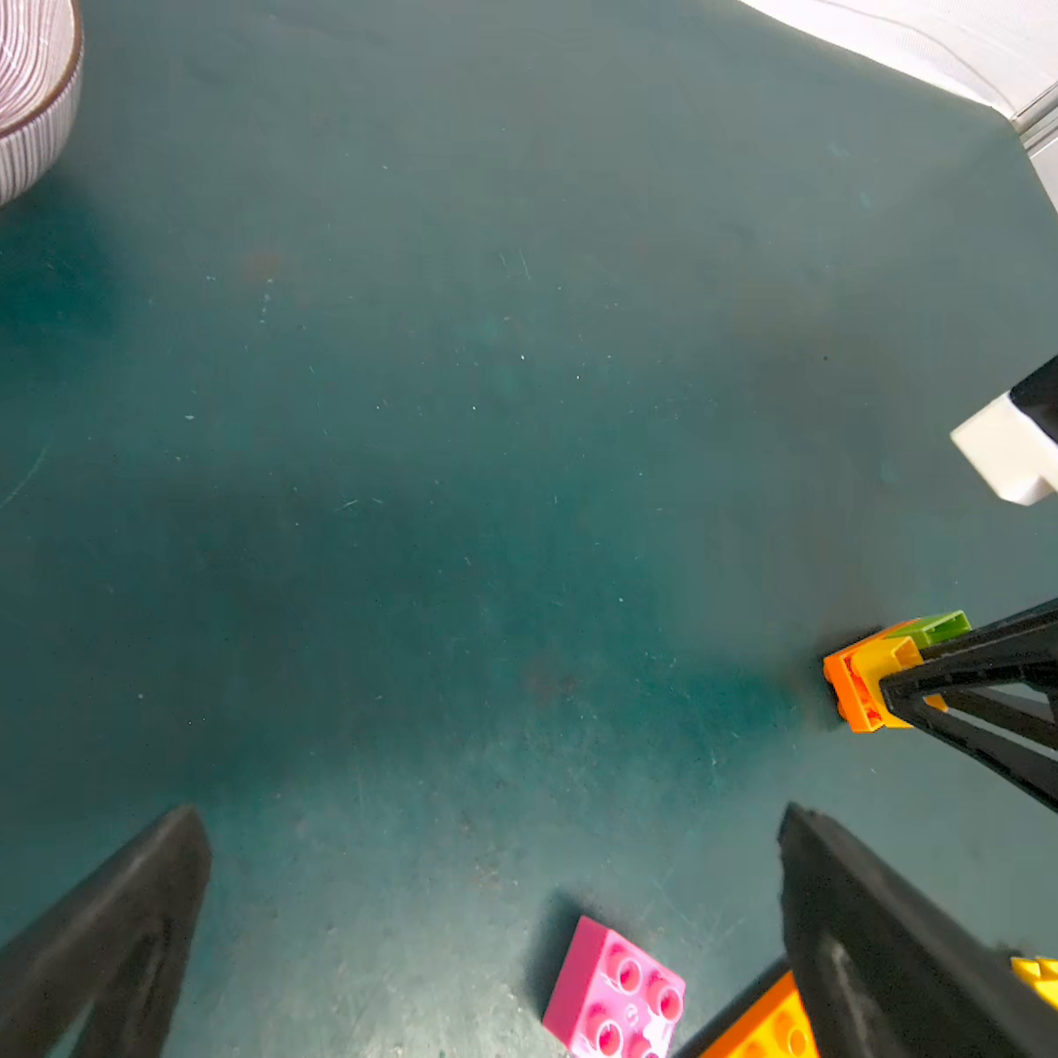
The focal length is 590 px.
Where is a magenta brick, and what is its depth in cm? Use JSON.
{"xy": [615, 1008], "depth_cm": 17.6}
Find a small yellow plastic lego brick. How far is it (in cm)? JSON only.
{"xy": [774, 1016], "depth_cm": 20.3}
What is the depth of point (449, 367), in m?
0.25
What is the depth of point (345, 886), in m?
0.17
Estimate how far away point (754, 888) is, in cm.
22.3
